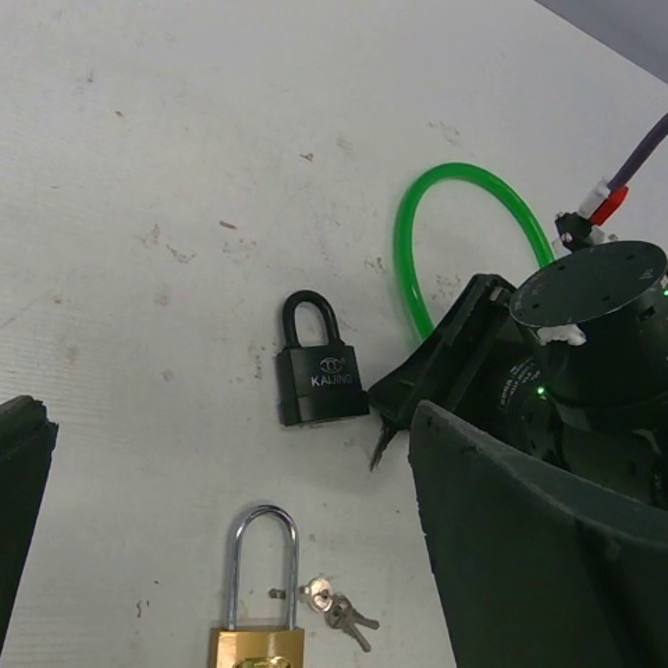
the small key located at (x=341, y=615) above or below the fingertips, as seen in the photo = below
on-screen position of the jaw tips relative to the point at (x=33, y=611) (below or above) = above
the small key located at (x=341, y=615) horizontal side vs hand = right
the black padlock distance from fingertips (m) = 0.233
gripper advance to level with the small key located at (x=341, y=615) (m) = 0.026
